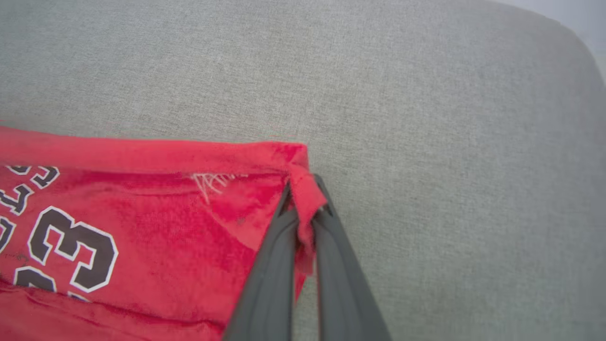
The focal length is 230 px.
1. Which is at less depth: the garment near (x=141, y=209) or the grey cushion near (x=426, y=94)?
garment
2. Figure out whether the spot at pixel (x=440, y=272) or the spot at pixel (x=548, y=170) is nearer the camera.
spot at pixel (x=440, y=272)
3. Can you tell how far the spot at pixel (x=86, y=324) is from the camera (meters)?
0.153
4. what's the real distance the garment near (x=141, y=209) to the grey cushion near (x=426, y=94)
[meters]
0.260
